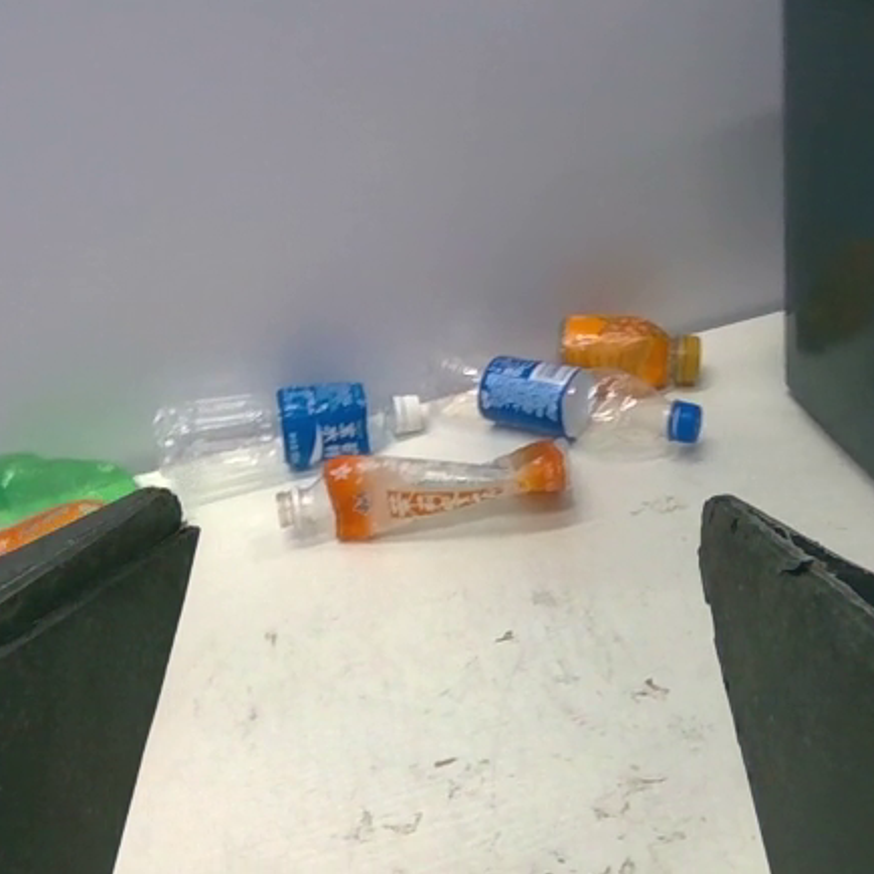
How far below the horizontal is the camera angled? 36°.
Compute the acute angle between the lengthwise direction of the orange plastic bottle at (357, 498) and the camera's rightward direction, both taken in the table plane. 1°.
